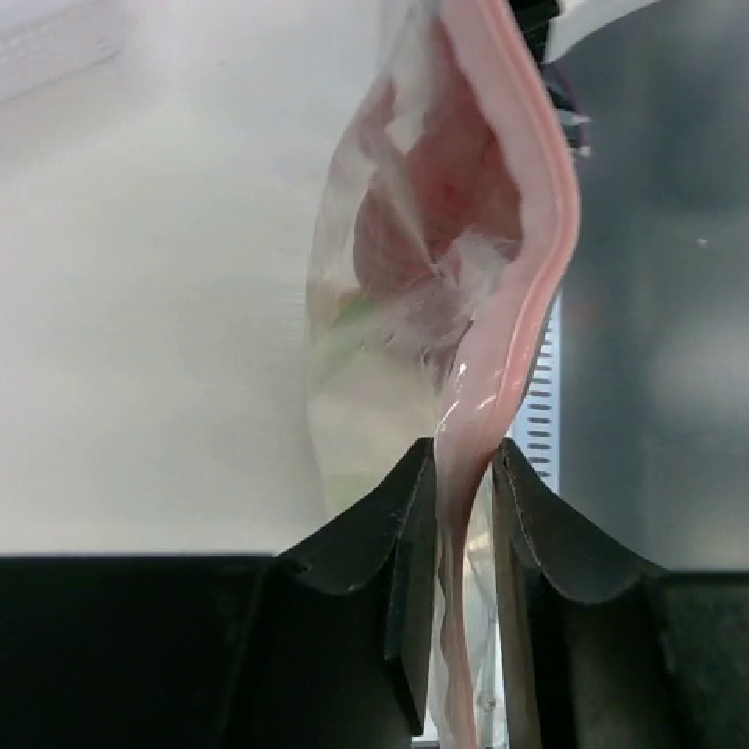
Q1. Does the end effector need a leftward or rightward shift to align with the white perforated basket at (13, 46)? Use a full sentence.
A1. To line up with the white perforated basket at (13, 46), the gripper must shift left.

Q2. How much more must the gripper move forward for its fingers to be level with the white perforated basket at (13, 46), in millimetres? Use a full sentence.
A2. The along-axis distance from the fingertips to the white perforated basket at (13, 46) works out to 333mm.

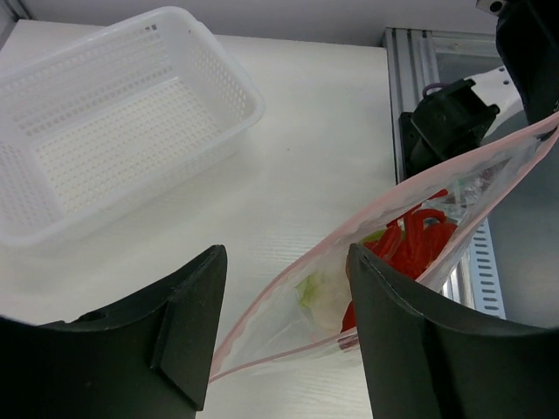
Q3. Does the end effector need a leftward or rightward shift to align with the bag at (420, 227)? Use a full sentence.
A3. To line up with the bag at (420, 227), the gripper must shift right.

Q4. How much more must the gripper move forward for its fingers to be level with the bag at (420, 227), in millimetres? Use a full sentence.
A4. The along-axis distance from the fingertips to the bag at (420, 227) works out to 66mm.

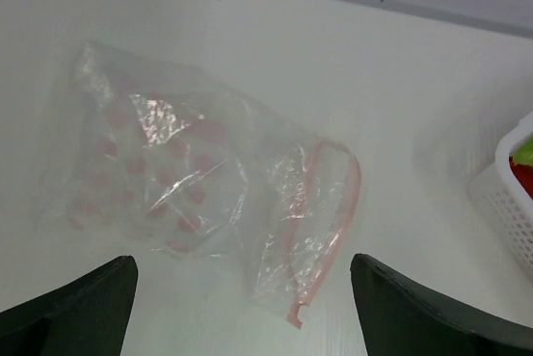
Q5. Does the end effector need a leftward or rightward shift to align with the white basket at (495, 191)? Use a full sentence.
A5. To line up with the white basket at (495, 191), the gripper must shift right.

Q6. How much more must the gripper move forward for its fingers to be level with the white basket at (495, 191), in millimetres? Use a full sentence.
A6. The along-axis distance from the fingertips to the white basket at (495, 191) works out to 220mm.

